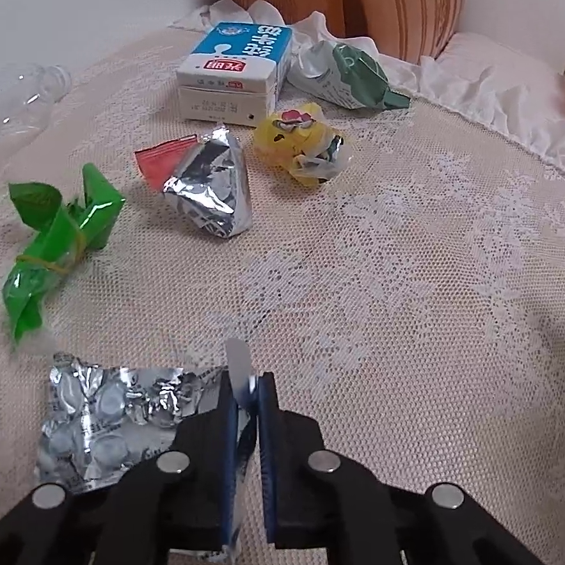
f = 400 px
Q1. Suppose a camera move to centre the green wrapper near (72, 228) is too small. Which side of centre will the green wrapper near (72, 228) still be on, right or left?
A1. Left.

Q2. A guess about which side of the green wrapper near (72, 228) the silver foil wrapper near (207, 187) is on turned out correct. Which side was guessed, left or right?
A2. Right.

